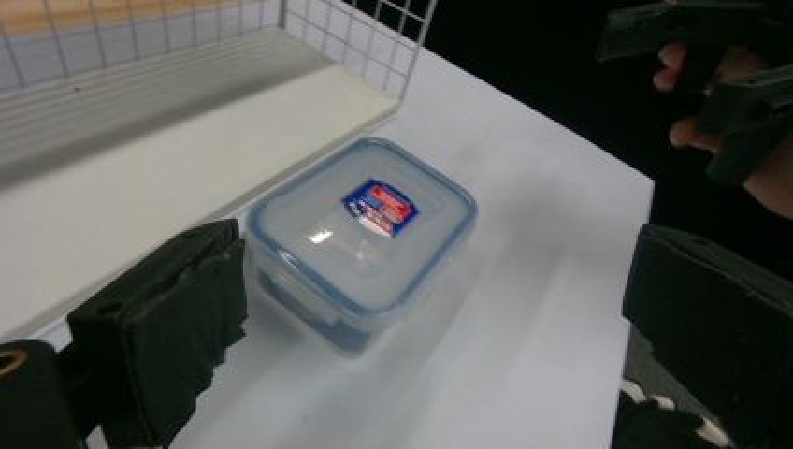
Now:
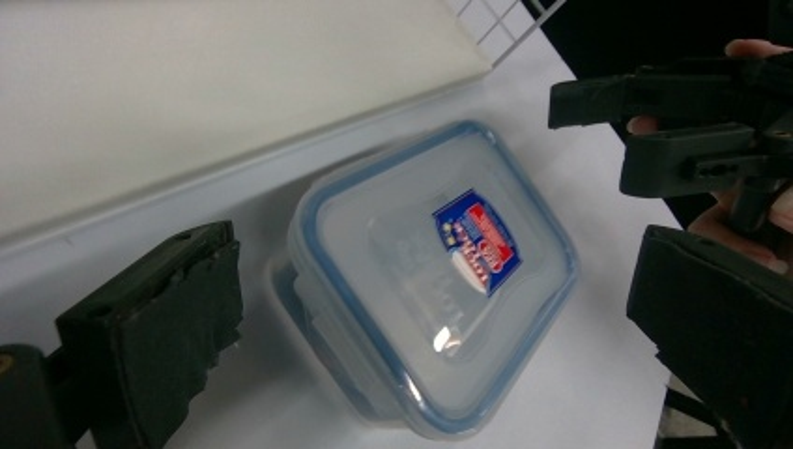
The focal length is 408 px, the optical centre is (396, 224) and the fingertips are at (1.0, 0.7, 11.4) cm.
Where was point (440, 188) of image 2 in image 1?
[345, 184]
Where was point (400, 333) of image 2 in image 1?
[327, 269]
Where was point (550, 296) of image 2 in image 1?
[451, 230]
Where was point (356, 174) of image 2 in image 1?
[281, 191]
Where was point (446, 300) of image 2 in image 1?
[359, 245]
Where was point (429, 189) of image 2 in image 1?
[336, 187]
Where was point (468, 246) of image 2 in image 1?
[371, 211]
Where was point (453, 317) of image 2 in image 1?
[366, 254]
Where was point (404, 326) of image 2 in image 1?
[329, 264]
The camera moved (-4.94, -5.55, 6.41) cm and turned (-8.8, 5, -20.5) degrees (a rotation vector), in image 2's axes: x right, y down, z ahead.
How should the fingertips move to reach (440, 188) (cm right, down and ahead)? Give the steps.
Match in image 1: (345, 184)
Lens distortion: small
Without the rotation = (345, 184) rotated by (8.8, -5, 20.5) degrees = (336, 97)
Shift in x = 336 − 440 = -104 px
Pixels from centre = 336 − 396 = -60 px
Depth = (focal length × move right − pixels from centre × move ahead) ÷ shift = (408 × (-4.94) − (-60) × 6.41) ÷ (-104) = (-2015.52 − (-384.6)) ÷ (-104) = -1630.92 ÷ (-104) = 15.7 cm
Right of the camera = (x − centre x) × depth ÷ focal length = (440 − 396) × 15.7 ÷ 408 = 1.7 cm
Down from the camera = (y − centre y) × depth ÷ focal length = (188 − 224) × 15.7 ÷ 408 = -1.4 cm
Offset = (right, down, depth) − fingertips = (1.7, -1.4, 15.7) − (1.0, 0.7, 11.4) = (0.7, -2.1, 4.3) cm
Is that point where the fingertips would close? no
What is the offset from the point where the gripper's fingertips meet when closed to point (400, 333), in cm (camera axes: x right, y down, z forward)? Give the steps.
Match in image 1: (327, 269)
Lens distortion: small
Without the rotation = (327, 269) rotated by (8.8, -5, 20.5) degrees = (290, 174)
Shift in y = 174 − 333 = -159 px
Pixels from centre = 174 − 224 = -50 px
Depth = (focal length × move down − pixels from centre × move ahead) ÷ shift = (408 × (-5.55) − (-50) × 6.41) ÷ (-159) = (-2264.4 − (-320.5)) ÷ (-159) = -1943.9 ÷ (-159) = 12.2 cm
Right of the camera = (x − centre x) × depth ÷ focal length = (400 − 396) × 12.2 ÷ 408 = 0.1 cm
Down from the camera = (y − centre y) × depth ÷ focal length = (333 − 224) × 12.2 ÷ 408 = 3.3 cm
Offset = (right, down, depth) − fingertips = (0.1, 3.3, 12.2) − (1.0, 0.7, 11.4) = (-0.9, 2.6, 0.8) cm
Is that point where the fingertips would close? no
